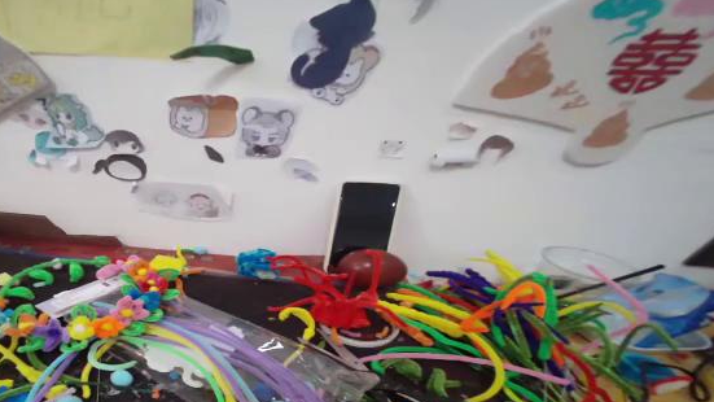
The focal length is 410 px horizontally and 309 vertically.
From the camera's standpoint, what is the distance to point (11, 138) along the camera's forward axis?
460mm

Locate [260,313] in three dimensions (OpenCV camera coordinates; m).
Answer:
(-0.100, 0.164, 0.441)

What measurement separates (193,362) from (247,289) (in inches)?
6.41

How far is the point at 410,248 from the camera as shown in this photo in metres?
0.644

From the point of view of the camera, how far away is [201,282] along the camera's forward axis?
47.1cm

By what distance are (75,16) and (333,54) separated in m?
0.268

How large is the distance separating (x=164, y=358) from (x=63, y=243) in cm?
35.5

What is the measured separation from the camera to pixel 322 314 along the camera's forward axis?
43.3cm

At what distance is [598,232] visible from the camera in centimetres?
70.6

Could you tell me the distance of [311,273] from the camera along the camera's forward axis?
1.587 feet

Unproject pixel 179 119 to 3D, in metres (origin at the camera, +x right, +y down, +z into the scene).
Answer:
(-0.208, -0.133, 0.501)

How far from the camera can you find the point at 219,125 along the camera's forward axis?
1.683 ft

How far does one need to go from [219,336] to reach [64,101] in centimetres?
41.0

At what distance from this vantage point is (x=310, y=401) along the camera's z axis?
30.3cm

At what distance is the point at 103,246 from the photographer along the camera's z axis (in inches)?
21.70

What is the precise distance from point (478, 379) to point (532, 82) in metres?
0.405

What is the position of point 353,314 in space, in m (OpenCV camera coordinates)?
(0.002, 0.149, 0.417)
